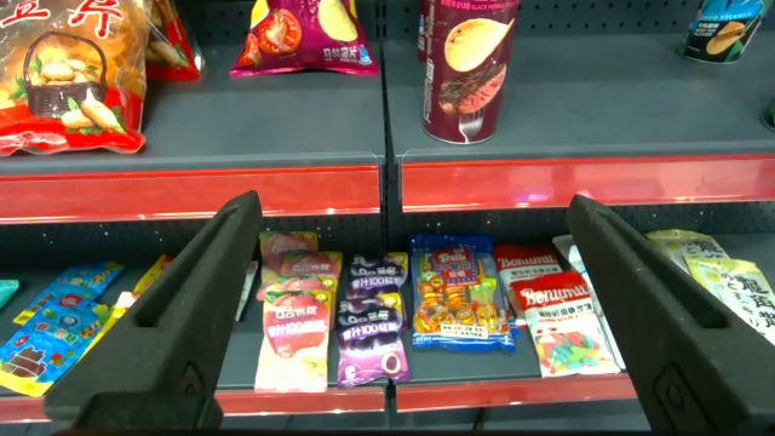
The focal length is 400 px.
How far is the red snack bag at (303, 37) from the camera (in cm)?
45.0
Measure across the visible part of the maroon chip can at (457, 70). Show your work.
True size ≈ 6.2 cm
Opposite edges: (425, 69), (505, 72)
Size in pixels = √((505 − 425)² + (72 − 69)²) = 80 px
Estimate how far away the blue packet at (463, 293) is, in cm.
68.3
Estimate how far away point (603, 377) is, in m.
0.611
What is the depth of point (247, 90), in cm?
43.7
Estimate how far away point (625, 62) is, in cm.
48.1
